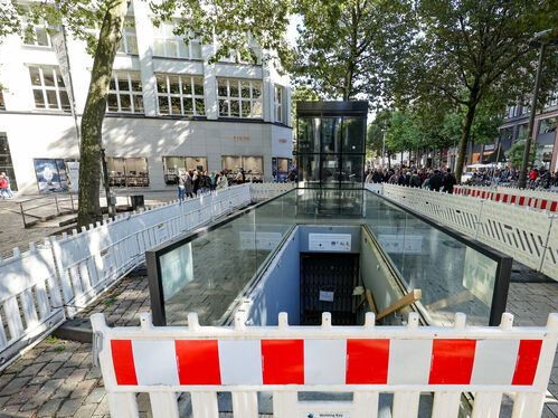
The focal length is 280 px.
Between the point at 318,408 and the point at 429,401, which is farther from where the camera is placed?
the point at 429,401

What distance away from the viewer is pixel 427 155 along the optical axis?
195ft

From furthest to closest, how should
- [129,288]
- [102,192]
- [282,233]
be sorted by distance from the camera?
1. [102,192]
2. [282,233]
3. [129,288]

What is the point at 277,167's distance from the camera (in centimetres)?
2365

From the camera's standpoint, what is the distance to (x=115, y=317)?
3.99 m

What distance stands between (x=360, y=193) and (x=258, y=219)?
18.6ft

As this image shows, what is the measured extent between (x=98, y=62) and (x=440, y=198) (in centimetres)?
1067

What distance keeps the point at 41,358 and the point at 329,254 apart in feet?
22.2

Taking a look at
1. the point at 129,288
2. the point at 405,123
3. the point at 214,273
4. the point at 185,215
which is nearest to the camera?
the point at 214,273

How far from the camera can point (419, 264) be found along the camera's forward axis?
336 centimetres

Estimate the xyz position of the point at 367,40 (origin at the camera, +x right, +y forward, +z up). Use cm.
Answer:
(481, 1460, 903)

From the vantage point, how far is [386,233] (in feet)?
17.1

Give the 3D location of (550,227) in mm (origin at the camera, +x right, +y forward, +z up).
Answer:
(4925, 4515, -333)

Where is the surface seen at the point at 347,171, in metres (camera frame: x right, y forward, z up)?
(2.65, 10.44, 1.43)

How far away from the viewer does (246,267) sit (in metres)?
3.82

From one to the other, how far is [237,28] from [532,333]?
11.0 metres

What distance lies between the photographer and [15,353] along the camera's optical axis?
322 cm

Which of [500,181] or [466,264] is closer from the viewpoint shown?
[466,264]

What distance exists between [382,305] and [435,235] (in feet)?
9.22

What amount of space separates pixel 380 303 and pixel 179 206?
5.83 meters

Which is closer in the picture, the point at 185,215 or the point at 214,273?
the point at 214,273

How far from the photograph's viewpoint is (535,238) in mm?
4945

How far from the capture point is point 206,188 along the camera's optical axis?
16659 mm
